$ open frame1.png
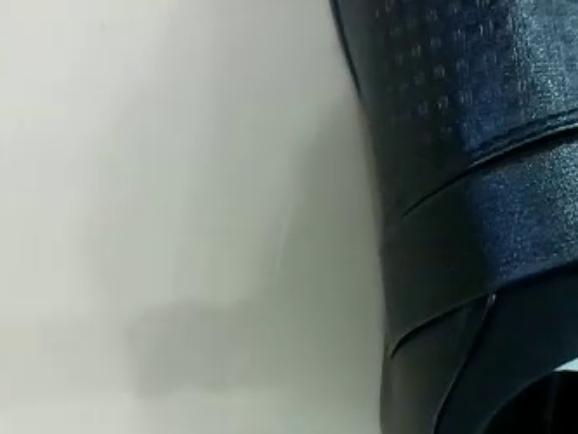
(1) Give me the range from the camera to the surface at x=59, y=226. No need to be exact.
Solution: 18 cm.
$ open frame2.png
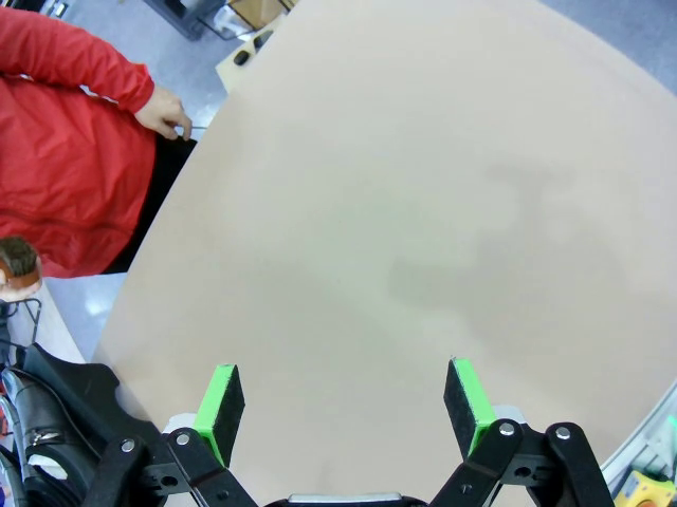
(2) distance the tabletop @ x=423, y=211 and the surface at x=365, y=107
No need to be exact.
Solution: 13 cm.
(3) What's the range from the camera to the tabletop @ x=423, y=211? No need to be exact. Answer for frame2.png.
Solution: 36 cm.
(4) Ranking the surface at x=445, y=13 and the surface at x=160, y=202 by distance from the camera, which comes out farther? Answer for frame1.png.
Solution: The surface at x=160, y=202.
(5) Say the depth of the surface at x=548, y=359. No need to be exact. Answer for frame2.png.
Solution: 31 cm.
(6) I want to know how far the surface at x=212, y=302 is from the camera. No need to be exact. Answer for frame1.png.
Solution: 19 cm.
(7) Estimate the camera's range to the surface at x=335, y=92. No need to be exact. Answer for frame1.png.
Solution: 18 cm.
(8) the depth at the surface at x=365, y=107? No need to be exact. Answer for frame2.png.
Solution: 38 cm.
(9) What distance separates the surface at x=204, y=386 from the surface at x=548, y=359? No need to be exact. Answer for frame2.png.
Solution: 39 cm.
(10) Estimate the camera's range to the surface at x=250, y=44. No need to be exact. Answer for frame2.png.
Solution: 125 cm.
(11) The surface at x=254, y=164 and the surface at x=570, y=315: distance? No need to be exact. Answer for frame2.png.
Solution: 37 cm.
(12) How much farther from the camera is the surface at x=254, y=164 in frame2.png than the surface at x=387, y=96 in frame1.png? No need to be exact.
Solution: 28 cm.
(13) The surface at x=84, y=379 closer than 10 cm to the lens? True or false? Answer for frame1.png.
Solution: False.
